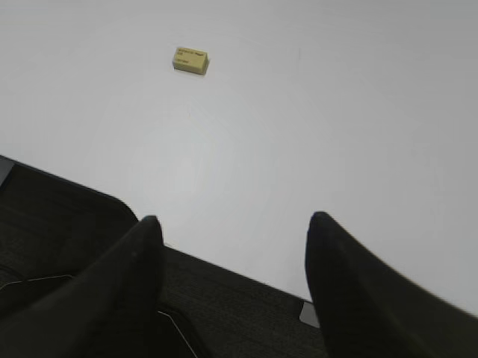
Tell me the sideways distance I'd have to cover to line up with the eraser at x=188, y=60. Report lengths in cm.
Left: 4.3 cm

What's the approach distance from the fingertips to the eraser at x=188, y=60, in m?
0.283 m

